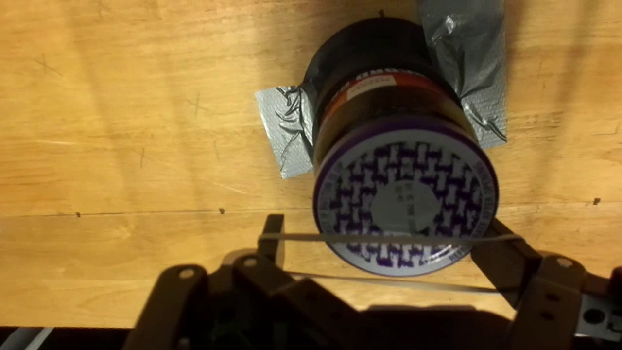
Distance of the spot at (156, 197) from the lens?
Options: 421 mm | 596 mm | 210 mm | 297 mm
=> 297 mm
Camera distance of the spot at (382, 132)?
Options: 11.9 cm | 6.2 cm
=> 11.9 cm
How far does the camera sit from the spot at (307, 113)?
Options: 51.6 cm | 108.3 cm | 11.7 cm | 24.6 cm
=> 24.6 cm
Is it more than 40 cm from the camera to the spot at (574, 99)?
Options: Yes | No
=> No
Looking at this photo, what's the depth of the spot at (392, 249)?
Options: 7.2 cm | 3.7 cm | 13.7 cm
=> 13.7 cm
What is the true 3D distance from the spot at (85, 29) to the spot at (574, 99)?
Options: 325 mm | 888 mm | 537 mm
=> 325 mm
